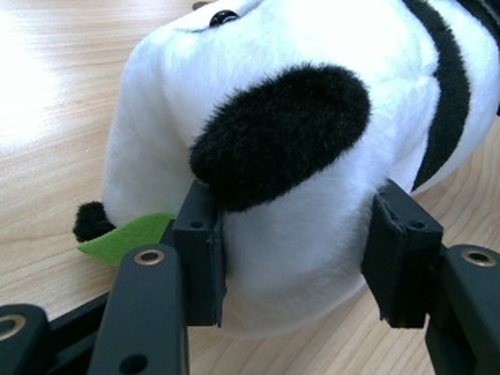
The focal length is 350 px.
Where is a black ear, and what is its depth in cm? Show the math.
Location: (284, 127)
Edge pixels: (204, 179), (360, 80)
Apparent span = √((360 - 204)² + (179 - 80)²) = 185 px
True span ≈ 4.4 cm
Distance = focal length × true span / apparent span = 350 × 4.4 / 185 = 8.3 cm
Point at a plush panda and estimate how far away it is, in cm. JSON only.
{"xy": [296, 101], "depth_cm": 8.5}
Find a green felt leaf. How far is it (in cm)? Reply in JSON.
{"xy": [142, 231], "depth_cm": 12.6}
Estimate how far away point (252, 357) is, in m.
0.159
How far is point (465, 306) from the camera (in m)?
0.061
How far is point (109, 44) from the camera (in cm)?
27.6
